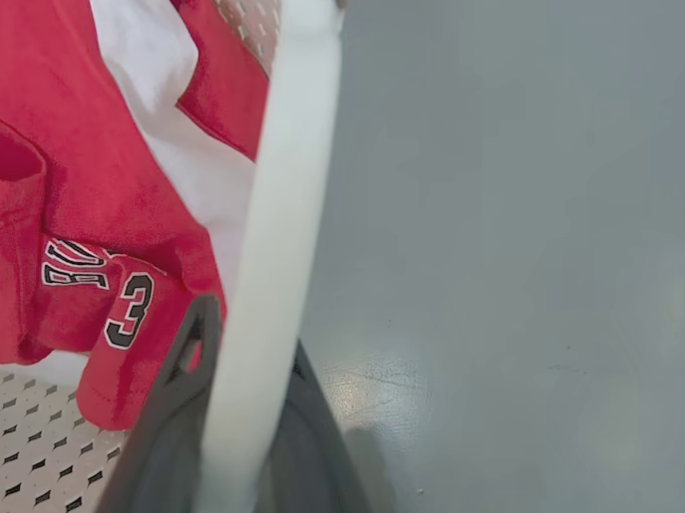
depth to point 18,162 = 12.6 centimetres.
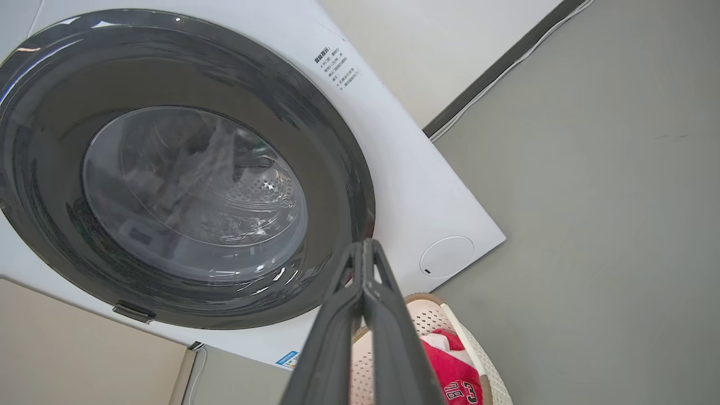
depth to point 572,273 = 44.3 centimetres.
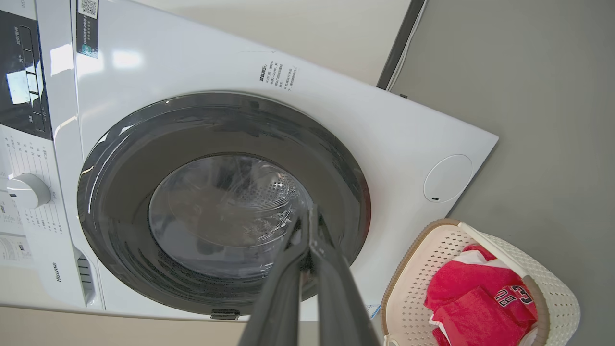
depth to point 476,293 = 36.5 centimetres.
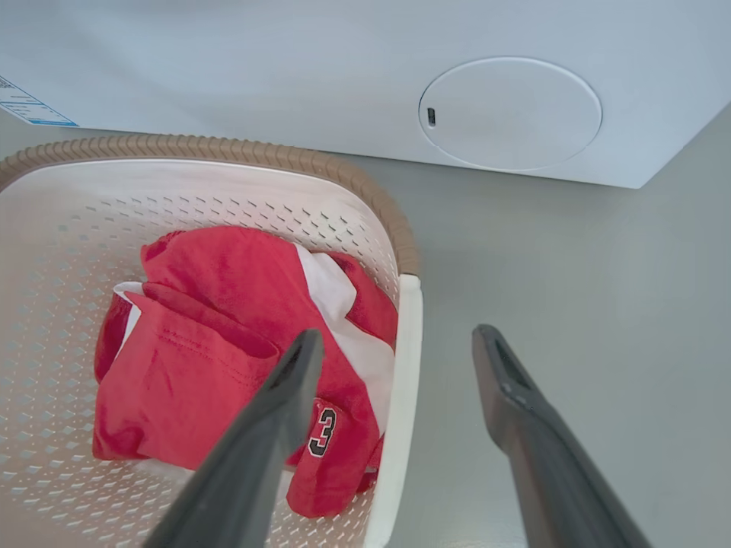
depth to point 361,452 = 23.0 centimetres.
